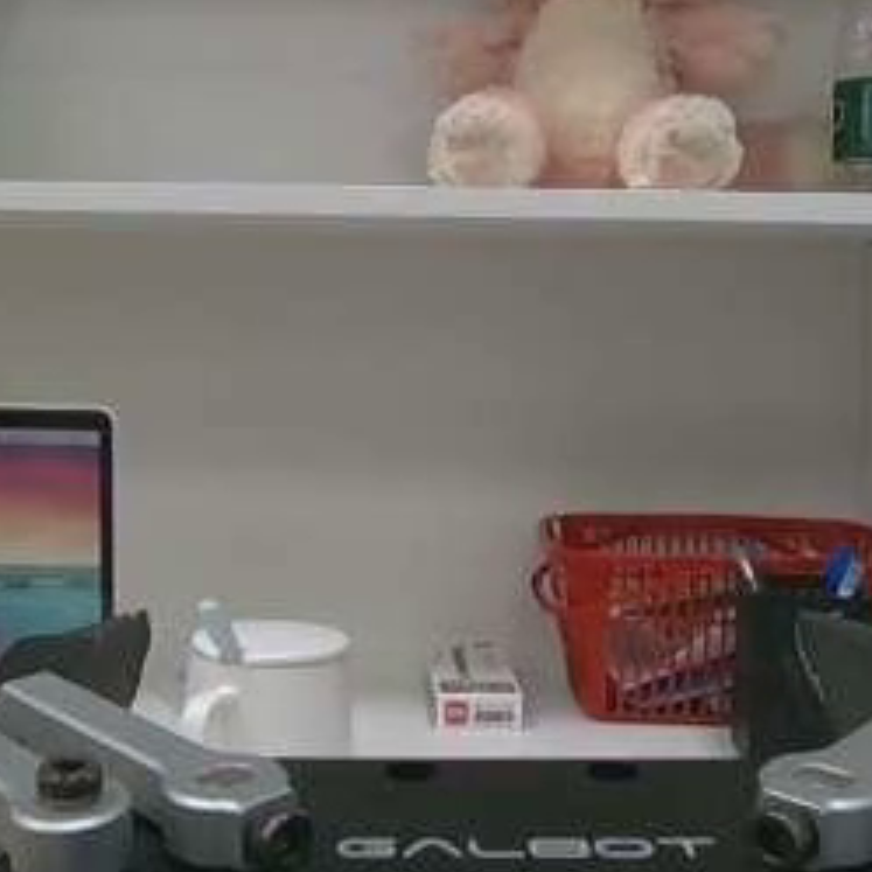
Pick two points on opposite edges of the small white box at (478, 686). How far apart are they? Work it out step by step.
True span ≈ 6.1 cm
Opposite edges: (428, 686), (520, 686)
Span in the image = 520 - 428 = 92 px
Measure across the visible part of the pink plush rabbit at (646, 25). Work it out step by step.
True span ≈ 19.8 cm
Opposite edges: (494, 12), (776, 37)
Span in the image = sqrt((776 - 494)^2 + (37 - 12)^2) = 283 px
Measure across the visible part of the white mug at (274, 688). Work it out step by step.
True span ≈ 8.3 cm
Opposite edges: (187, 688), (348, 688)
Span in the image = 348 - 187 = 161 px
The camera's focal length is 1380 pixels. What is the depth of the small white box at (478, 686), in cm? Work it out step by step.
Depth = focal length * true span / span in the image = 1380 * 6.1 / 92 = 91.5 cm
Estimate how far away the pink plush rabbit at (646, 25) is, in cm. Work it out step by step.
Depth = focal length * true span / span in the image = 1380 * 19.8 / 283 = 96.6 cm
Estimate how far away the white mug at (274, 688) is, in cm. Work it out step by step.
Depth = focal length * true span / span in the image = 1380 * 8.3 / 161 = 71.1 cm
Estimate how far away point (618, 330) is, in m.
1.069
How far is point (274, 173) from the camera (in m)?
1.076
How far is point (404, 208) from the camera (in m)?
0.836
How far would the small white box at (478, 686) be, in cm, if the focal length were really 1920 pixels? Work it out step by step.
Depth = focal length * true span / span in the image = 1920 * 6.1 / 92 = 127.3 cm
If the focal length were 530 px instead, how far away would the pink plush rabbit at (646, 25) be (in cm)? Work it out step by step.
Depth = focal length * true span / span in the image = 530 * 19.8 / 283 = 37.1 cm
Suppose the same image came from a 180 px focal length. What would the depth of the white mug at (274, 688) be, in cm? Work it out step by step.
Depth = focal length * true span / span in the image = 180 * 8.3 / 161 = 9.3 cm
